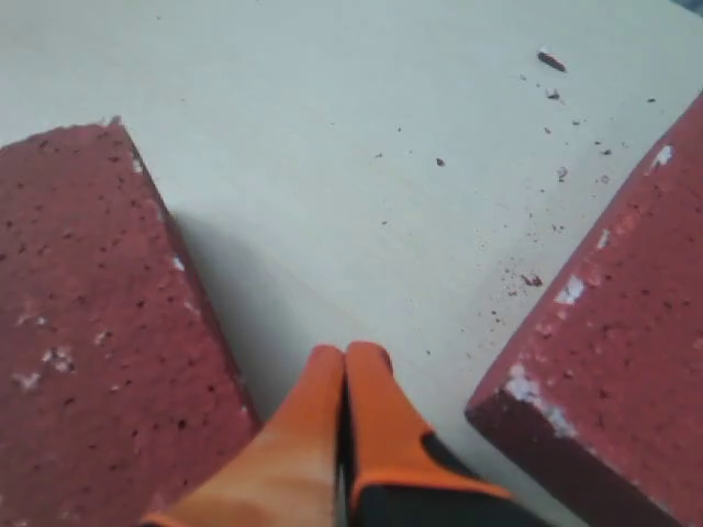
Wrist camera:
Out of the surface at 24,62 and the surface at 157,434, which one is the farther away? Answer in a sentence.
In this photo, of the surface at 24,62 and the surface at 157,434, the more distant one is the surface at 24,62.
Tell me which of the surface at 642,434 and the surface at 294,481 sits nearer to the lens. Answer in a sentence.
The nearer to the camera, of the surface at 642,434 and the surface at 294,481, is the surface at 294,481.
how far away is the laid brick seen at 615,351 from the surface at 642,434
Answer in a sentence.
In the real scene, the surface at 642,434 and the laid brick seen at 615,351 are separated by 1.7cm, point to point.
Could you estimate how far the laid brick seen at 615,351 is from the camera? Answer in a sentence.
The photo places the laid brick seen at 615,351 at a depth of 11.8cm.
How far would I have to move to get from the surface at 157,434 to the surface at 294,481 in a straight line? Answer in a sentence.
The surface at 294,481 lies at a distance from the surface at 157,434 of about 4.8cm.
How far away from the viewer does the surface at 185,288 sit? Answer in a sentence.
The surface at 185,288 appears at a camera distance of 11.8cm.
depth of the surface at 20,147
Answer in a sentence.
The depth at the surface at 20,147 is 13.3cm.
